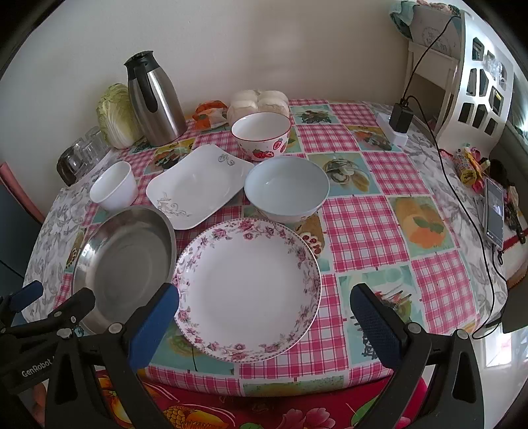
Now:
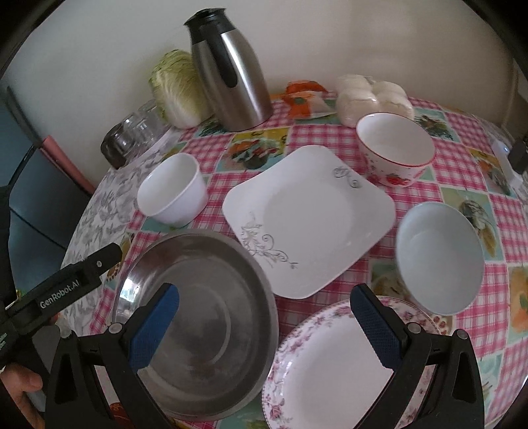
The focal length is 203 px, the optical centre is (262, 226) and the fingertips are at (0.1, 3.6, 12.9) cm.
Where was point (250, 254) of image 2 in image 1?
[162, 212]
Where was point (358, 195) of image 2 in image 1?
[233, 169]
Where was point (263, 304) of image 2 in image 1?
[169, 240]
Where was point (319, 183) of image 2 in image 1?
[209, 167]
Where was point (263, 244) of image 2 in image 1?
[171, 208]
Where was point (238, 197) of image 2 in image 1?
[156, 183]
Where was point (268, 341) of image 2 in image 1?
[171, 259]
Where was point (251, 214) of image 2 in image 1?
[164, 193]
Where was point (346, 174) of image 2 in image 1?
[226, 158]
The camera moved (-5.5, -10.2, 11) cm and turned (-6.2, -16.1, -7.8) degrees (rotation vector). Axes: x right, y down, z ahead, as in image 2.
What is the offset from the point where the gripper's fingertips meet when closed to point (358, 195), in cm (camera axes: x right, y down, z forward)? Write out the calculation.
Match in image 1: (233, 169)
Lens distortion: too large to triangulate
Depth ≈ 22.4 cm
Right of the camera ≈ 11.6 cm
Down from the camera ≈ -3.8 cm
Offset = (right, down, depth) − fingertips = (11.6, -3.8, 22.4) − (0.1, 3.6, 12.9) = (11.5, -7.4, 9.5) cm
Would the fingertips close on that exact spot? no
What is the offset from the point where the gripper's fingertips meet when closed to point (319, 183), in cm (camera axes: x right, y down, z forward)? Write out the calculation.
Match in image 1: (209, 167)
Lens distortion: too large to triangulate
Depth ≈ 25.6 cm
Right of the camera ≈ 7.5 cm
Down from the camera ≈ -5.7 cm
Offset = (right, down, depth) − fingertips = (7.5, -5.7, 25.6) − (0.1, 3.6, 12.9) = (7.4, -9.3, 12.7) cm
Would the fingertips close on that exact spot? no
